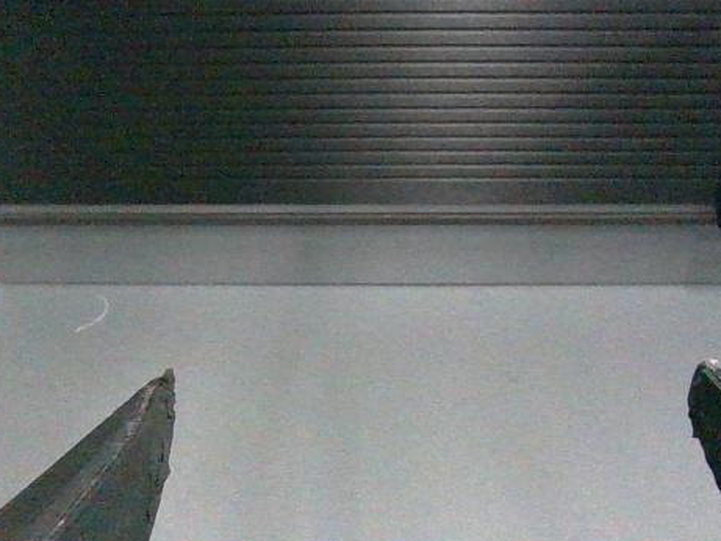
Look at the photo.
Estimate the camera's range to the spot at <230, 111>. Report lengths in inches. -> 36.6
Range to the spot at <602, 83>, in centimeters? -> 88.1
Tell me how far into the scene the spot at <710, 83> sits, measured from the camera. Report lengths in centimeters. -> 87.0
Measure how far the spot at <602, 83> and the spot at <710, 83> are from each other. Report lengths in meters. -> 0.150
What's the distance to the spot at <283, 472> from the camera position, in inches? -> 32.0
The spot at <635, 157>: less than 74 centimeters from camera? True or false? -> False
